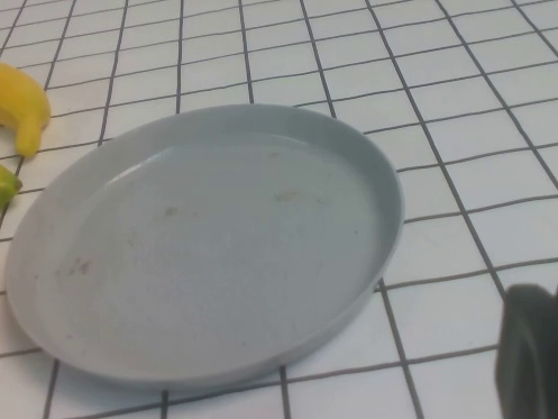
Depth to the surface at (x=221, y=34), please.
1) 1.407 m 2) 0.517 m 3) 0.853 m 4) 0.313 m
2) 0.517 m
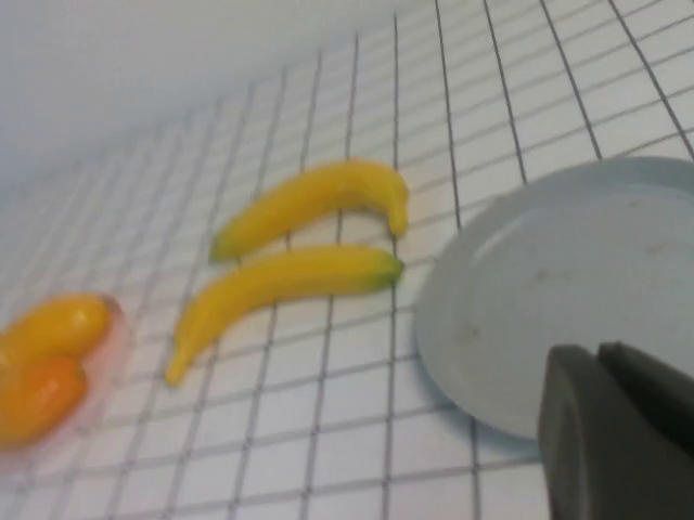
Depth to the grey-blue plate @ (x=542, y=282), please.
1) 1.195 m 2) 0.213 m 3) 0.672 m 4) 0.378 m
4) 0.378 m
